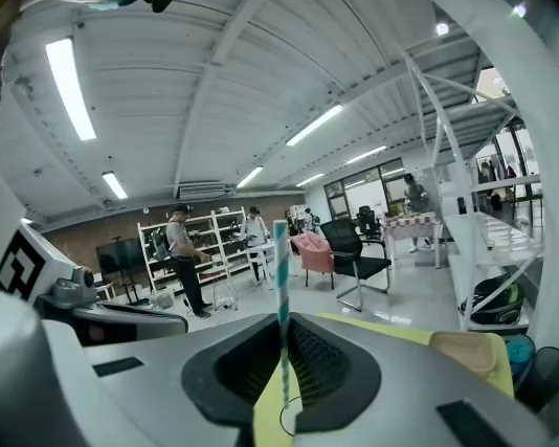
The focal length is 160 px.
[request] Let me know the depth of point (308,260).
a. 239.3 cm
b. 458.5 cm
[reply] a
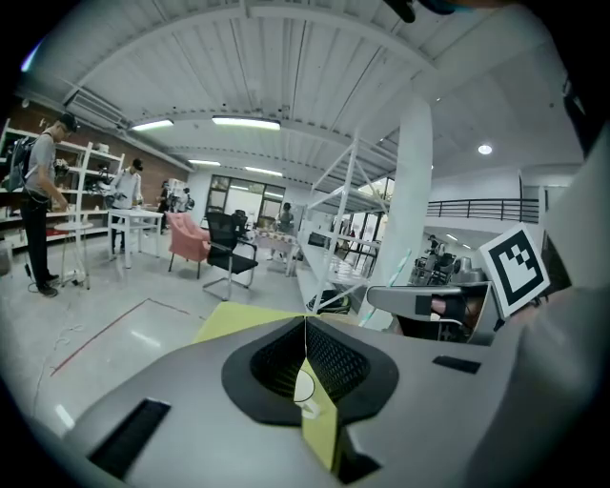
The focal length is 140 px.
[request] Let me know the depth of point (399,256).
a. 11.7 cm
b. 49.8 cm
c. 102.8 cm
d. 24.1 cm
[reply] c
